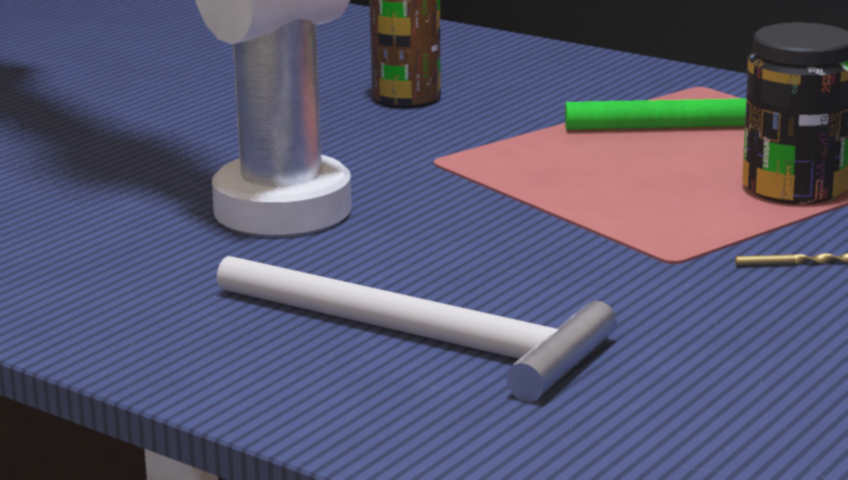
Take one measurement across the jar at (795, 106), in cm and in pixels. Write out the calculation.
Actual size ~ 14.6 cm
Edges: (795, 23), (795, 203)
Size in the image = 203 - 23 = 180 px
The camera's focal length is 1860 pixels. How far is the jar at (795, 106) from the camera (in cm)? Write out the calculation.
Depth = focal length * actual size / size in the image = 1860 * 14.6 / 180 = 150.9 cm
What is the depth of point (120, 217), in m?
1.50
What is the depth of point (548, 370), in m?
1.18
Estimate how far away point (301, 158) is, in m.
1.46
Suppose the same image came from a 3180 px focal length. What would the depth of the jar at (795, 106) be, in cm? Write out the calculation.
Depth = focal length * actual size / size in the image = 3180 * 14.6 / 180 = 257.9 cm
